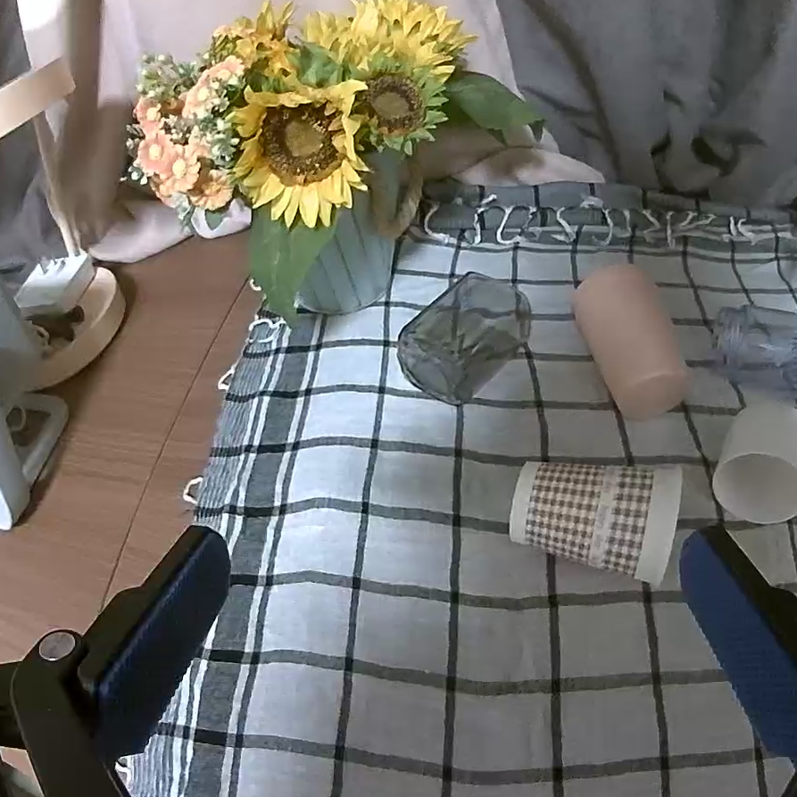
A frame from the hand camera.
From the camera's view, compared with the sunflower vase near <341, 269>, is the checked paper cup near <595, 520> right or left? right
Can you tell me if the checked paper cup near <595, 520> is narrow enough for a gripper that opens to 3.1 centimeters? Yes or no? no
Which way, up or down in the image, would the sunflower vase near <341, 269> have to slide to end up at the checked paper cup near <595, 520>? down
Benchmarked against the checked paper cup near <595, 520>, is the sunflower vase near <341, 269> farther or closer from the viewer's standpoint? farther
